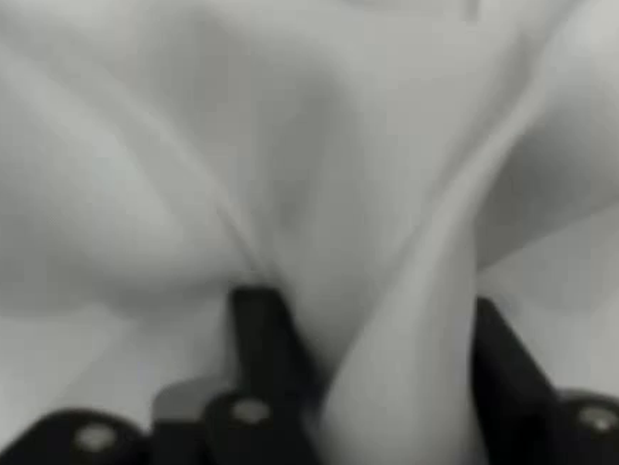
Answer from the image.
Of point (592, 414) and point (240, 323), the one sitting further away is point (240, 323).
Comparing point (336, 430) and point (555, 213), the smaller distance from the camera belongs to point (336, 430).
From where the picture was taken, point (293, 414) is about 128 millimetres away.
